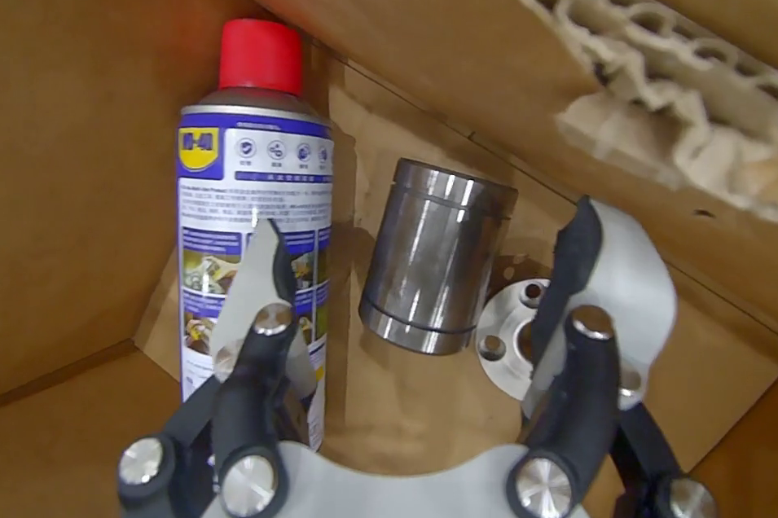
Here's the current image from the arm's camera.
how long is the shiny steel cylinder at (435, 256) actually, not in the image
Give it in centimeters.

6.8 centimeters

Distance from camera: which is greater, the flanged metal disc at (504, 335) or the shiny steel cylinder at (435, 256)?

the flanged metal disc

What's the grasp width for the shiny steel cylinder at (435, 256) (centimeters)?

4.7 centimeters

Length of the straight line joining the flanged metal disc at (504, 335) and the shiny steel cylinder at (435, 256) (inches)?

2.1 inches

